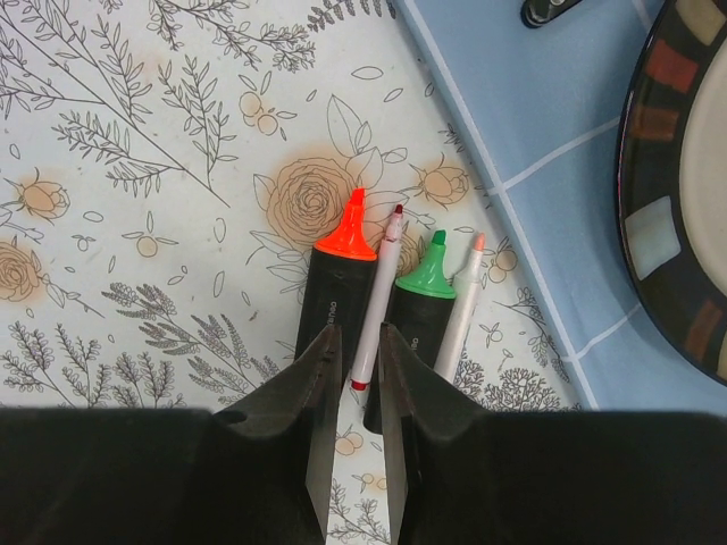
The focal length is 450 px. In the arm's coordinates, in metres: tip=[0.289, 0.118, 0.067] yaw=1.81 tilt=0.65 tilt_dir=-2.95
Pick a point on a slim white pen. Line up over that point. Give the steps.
Slim white pen: at (390, 250)
Spot straight below the gripper: (358, 302)
Offset right in the picture ≈ 0.014 m
Offset up in the picture ≈ 0.021 m
Picture right, in the arm's axes = (cos(yaw), sin(yaw)) = (cos(1.81), sin(1.81)) = (-0.237, 0.972)
Picture up, in the arm's axes = (-sin(yaw), cos(yaw)) = (-0.972, -0.237)
Move = offset right * picture right + offset up * picture up = 0.014 * (-0.237, 0.972) + 0.021 * (-0.972, -0.237) = (-0.024, 0.009) m
Goal = tip + move = (0.289, 0.118) + (-0.024, 0.009) = (0.265, 0.127) m
Length of the move = sqrt((-0.024)^2 + 0.009^2) = 0.026 m
Already lined up (within 0.02 m)? 0.026 >= 0.02, so no
